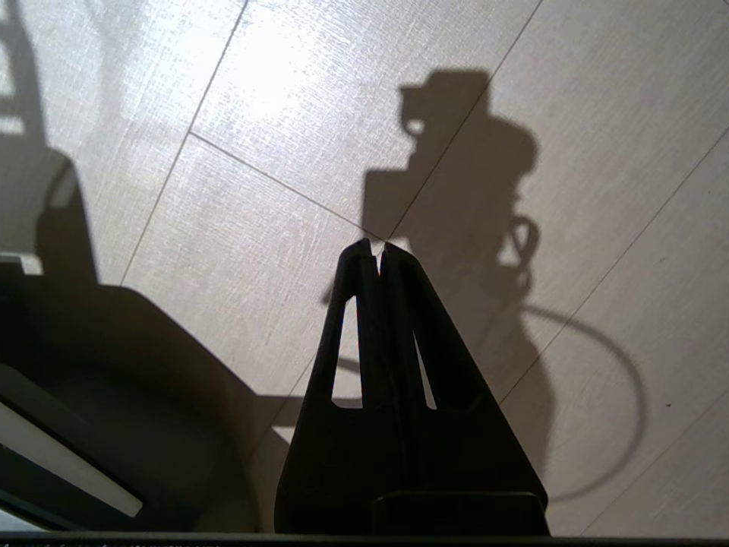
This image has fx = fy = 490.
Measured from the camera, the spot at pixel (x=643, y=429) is 55.4cm away.
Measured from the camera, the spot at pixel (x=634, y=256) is 47.1cm away.
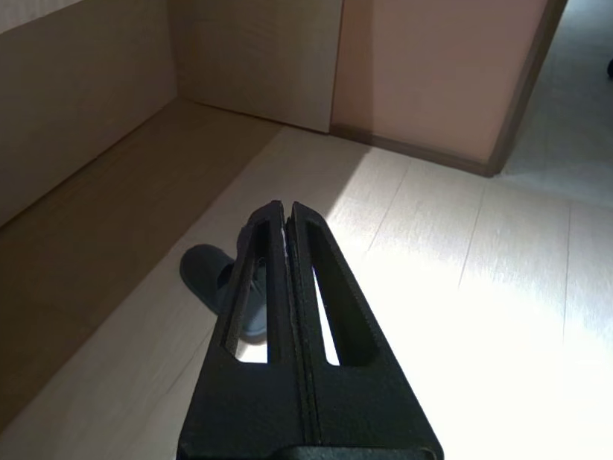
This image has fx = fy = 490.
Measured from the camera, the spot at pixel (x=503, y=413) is 82.0cm away.
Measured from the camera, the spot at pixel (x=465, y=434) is 78.5cm away.
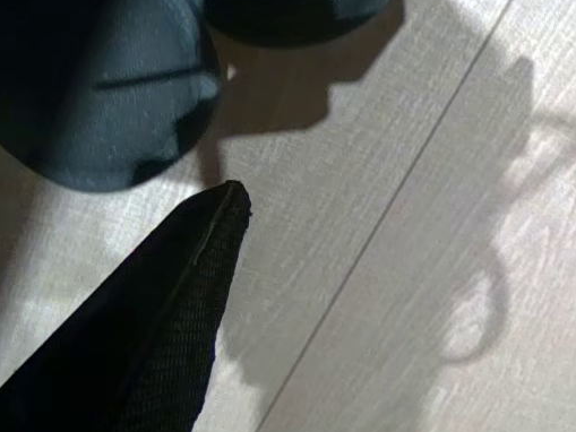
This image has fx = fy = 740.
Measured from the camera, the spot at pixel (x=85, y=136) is 25.8cm away.
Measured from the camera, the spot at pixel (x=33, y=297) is 30.7cm away.
